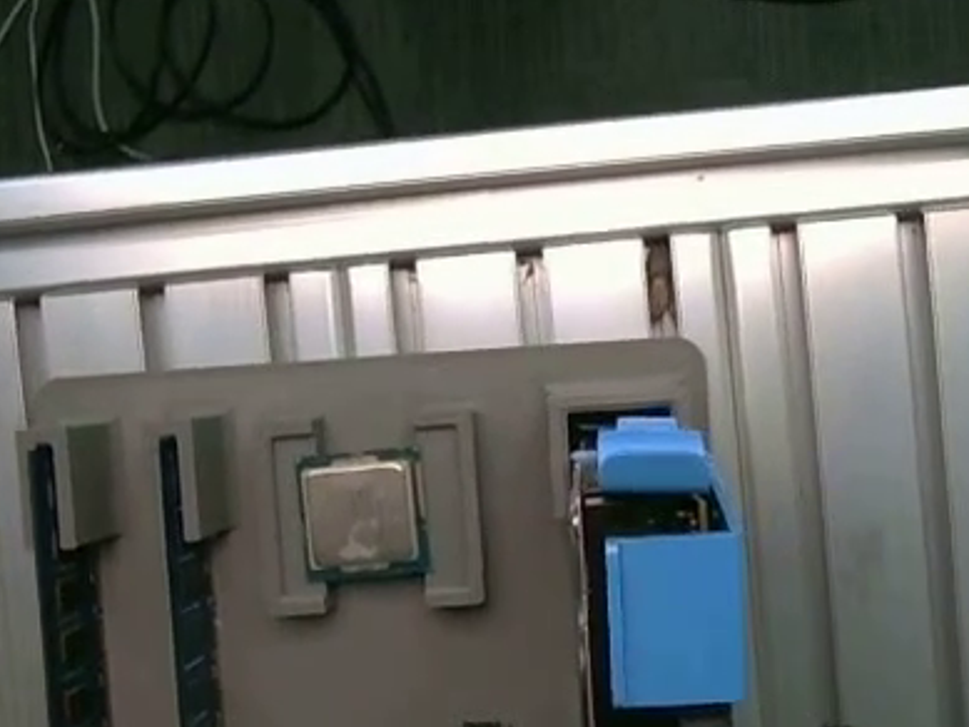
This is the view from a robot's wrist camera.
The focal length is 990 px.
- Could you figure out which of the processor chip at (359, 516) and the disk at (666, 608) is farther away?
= processor chip
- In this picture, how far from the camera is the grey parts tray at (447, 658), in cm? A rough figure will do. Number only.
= 30
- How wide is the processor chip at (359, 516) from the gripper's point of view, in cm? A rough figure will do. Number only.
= 4
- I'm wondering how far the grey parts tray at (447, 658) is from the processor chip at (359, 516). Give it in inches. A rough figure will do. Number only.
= 2
